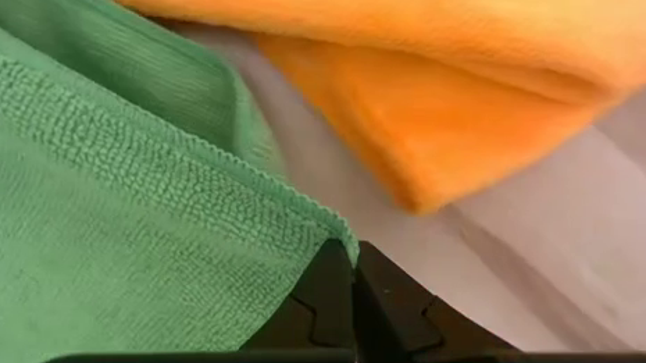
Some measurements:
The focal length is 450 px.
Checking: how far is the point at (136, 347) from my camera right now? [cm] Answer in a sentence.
Relative to the camera, the point at (136, 347) sits at a depth of 14.1 centimetres.
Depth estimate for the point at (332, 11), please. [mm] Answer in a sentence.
The camera sees the point at (332, 11) at a depth of 119 millimetres.
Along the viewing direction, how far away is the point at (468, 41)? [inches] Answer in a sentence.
The point at (468, 41) is at a depth of 4.6 inches.
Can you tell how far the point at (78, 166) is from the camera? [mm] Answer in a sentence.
The estimated depth of the point at (78, 166) from the camera is 129 millimetres.
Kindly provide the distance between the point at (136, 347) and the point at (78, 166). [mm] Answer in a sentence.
The real-world distance between the point at (136, 347) and the point at (78, 166) is approximately 59 millimetres.
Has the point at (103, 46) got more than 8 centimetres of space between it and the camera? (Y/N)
Y
